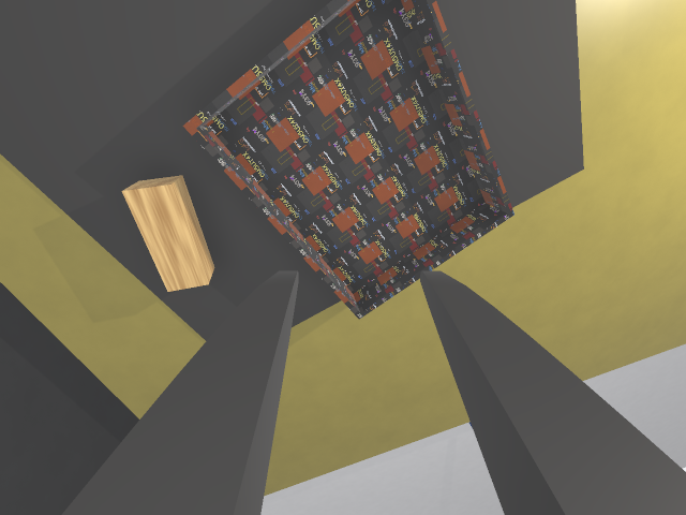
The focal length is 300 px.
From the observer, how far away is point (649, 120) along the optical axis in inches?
15.73

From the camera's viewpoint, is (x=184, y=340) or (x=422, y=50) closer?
(x=422, y=50)

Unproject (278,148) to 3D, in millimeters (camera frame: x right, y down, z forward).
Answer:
(-69, -116, 320)

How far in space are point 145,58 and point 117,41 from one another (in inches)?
0.87

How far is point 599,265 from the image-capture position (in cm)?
51.0

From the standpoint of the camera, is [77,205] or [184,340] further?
[184,340]

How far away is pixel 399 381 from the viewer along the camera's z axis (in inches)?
21.49

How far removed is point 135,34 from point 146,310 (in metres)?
0.30

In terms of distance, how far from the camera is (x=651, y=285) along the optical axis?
56.3 cm

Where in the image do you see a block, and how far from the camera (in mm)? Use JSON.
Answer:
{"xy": [170, 231], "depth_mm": 301}

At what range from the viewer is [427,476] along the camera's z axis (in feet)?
7.51

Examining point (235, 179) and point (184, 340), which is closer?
point (235, 179)

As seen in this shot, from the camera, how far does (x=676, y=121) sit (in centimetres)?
40.9

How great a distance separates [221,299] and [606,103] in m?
0.55

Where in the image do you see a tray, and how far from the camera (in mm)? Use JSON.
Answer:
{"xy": [361, 147], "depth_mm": 336}

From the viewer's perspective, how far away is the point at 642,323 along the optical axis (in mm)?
614

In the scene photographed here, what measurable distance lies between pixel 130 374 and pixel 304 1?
50.2cm

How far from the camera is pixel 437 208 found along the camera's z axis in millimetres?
391

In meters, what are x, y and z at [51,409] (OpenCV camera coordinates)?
(-0.411, 0.214, 0.422)
